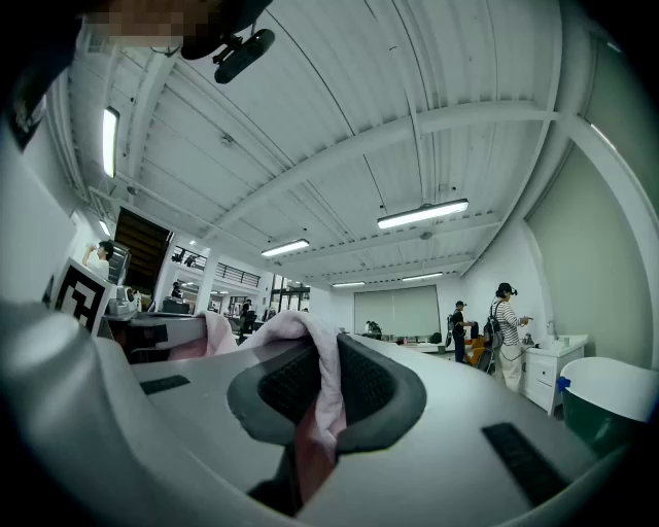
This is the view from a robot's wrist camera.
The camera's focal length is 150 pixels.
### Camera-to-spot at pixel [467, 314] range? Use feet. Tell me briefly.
It's roughly 13 feet from the lens.

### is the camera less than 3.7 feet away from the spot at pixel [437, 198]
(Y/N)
N

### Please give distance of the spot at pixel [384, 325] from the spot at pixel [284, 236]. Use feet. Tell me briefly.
About 16 feet apart.

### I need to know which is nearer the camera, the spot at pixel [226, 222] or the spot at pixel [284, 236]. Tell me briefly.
The spot at pixel [226, 222] is closer.

